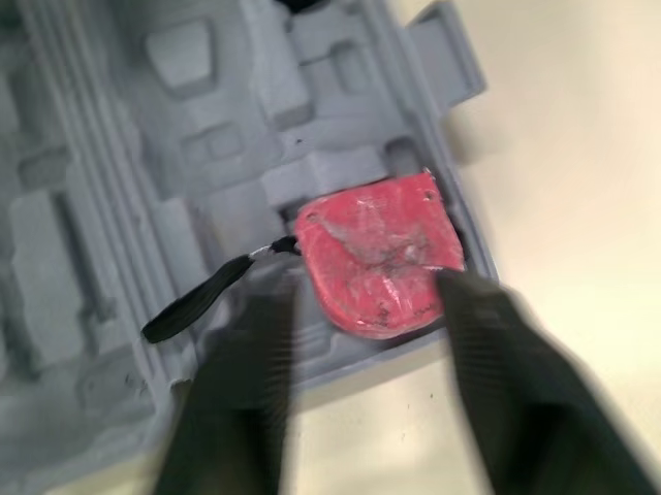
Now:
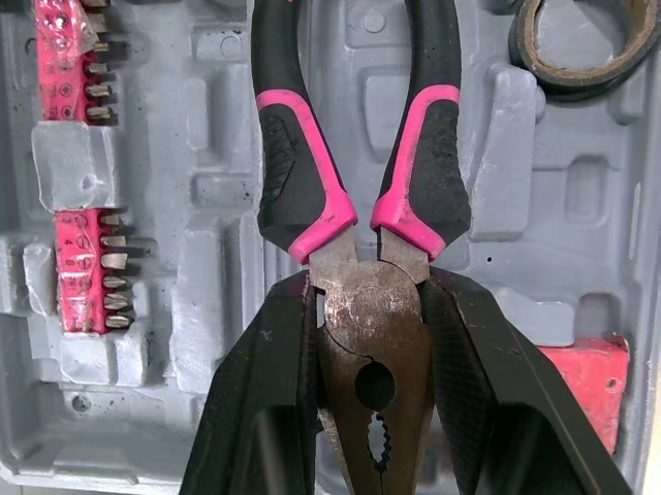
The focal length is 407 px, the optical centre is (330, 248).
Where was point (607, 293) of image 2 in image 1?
[402, 136]
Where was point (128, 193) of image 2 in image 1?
out of view
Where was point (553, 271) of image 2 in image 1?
[351, 133]
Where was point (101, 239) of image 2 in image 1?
out of view
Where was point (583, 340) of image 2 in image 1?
[395, 175]
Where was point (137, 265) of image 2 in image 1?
out of view
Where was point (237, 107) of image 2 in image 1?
[41, 92]
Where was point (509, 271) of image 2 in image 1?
[315, 143]
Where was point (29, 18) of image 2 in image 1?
out of view
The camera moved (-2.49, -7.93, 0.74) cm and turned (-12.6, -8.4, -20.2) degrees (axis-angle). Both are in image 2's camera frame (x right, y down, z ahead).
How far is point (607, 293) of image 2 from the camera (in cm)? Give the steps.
Match in image 1: (402, 136)
Lens distortion: small
With the camera's turn undone = (402, 136) rotated by (12.6, 8.4, 20.2) degrees = (530, 74)
Shift in y = 74 - 293 = -219 px
Pixels from centre = 74 - 248 = -174 px
Depth = (focal length * move down - pixels from centre * move ahead) / shift = (407 * (-7.93) - (-174) * 0.74) / (-219) = (-3227.51 - (-128.76)) / (-219) = -3098.75 / (-219) = 14.1 cm
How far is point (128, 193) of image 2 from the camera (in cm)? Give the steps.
Match in image 1: out of view, so can't triangulate
Depth by eye: about 15.1 cm
